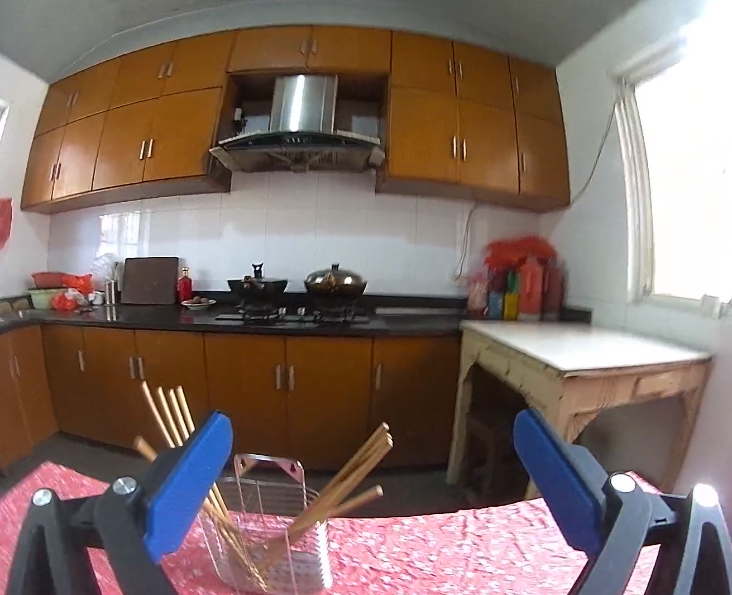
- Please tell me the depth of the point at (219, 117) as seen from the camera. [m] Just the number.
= 1.55
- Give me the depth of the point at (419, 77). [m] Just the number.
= 1.62
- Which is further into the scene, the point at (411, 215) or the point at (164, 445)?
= point at (411, 215)
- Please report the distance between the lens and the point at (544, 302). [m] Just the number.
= 1.79
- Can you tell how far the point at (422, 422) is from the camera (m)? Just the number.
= 1.56
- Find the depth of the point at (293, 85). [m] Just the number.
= 1.61
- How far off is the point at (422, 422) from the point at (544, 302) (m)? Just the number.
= 0.98
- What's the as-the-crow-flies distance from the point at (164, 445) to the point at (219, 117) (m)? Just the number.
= 1.75
